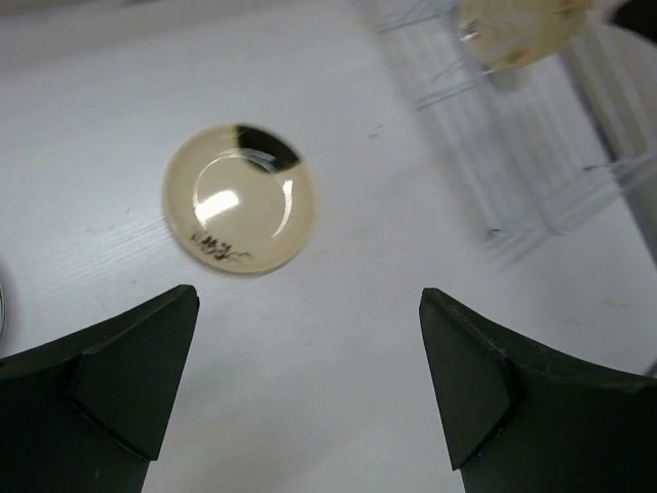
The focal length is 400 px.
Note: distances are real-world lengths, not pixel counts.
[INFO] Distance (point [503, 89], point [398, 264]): 32 cm.
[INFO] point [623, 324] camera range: 60 cm.
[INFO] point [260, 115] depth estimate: 44 cm.
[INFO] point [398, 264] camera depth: 47 cm.
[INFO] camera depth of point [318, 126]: 46 cm.
